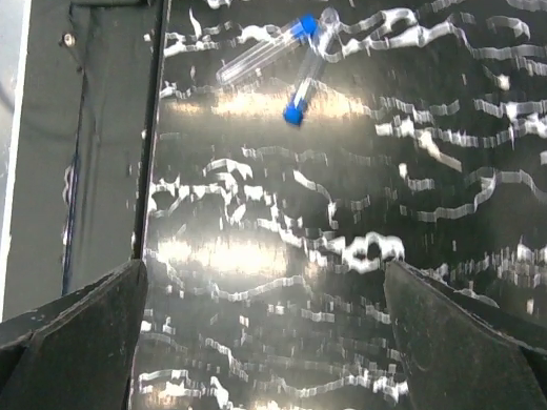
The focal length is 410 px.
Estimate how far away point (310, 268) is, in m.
0.309
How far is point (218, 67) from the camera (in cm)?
32.6
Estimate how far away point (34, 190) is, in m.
0.355
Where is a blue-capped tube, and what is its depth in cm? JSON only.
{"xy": [268, 50], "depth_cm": 31.8}
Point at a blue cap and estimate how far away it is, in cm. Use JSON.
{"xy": [305, 26], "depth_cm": 30.7}
